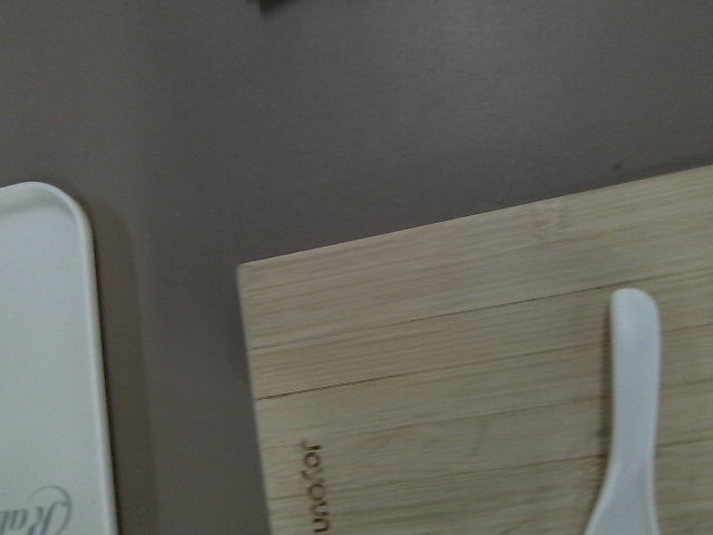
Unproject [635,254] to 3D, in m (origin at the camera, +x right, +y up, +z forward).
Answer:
(0.116, 0.005, 0.215)

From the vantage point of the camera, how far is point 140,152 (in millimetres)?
276

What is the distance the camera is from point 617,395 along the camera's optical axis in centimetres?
20.8

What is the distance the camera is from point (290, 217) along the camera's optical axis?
260 mm

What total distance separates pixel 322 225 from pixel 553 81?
0.427ft

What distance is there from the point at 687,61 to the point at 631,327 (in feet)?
0.43

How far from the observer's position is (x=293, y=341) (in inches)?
9.26

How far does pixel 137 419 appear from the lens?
0.861 feet

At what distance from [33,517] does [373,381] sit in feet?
0.64

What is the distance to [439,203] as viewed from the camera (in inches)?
9.77

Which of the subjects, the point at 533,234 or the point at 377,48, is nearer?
the point at 533,234

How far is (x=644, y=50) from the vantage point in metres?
0.24

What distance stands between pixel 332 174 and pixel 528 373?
0.13m

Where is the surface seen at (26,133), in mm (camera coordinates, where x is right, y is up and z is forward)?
(-186, 75, 289)

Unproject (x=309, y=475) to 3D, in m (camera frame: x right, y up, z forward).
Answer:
(-0.022, -0.093, 0.228)

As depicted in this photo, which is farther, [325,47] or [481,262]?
[325,47]

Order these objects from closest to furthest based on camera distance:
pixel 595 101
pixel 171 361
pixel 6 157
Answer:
pixel 595 101 → pixel 171 361 → pixel 6 157

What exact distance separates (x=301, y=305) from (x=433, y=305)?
60 millimetres

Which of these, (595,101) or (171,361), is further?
(171,361)

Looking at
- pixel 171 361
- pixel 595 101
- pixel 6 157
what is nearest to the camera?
pixel 595 101

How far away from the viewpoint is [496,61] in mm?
250

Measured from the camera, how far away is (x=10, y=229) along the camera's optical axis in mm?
283

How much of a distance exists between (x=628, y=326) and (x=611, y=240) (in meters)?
0.04
